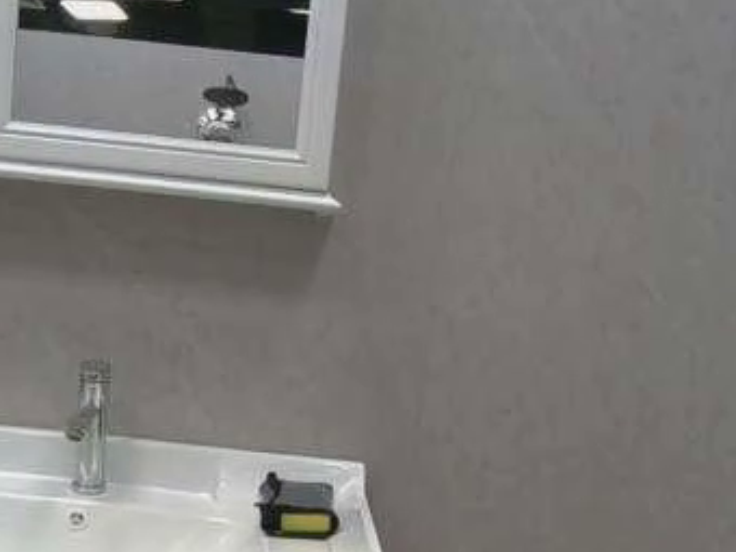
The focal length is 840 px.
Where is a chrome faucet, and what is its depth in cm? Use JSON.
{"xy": [89, 425], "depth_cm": 118.4}
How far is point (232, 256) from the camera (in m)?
1.234
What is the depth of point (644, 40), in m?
1.184
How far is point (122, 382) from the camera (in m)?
1.264
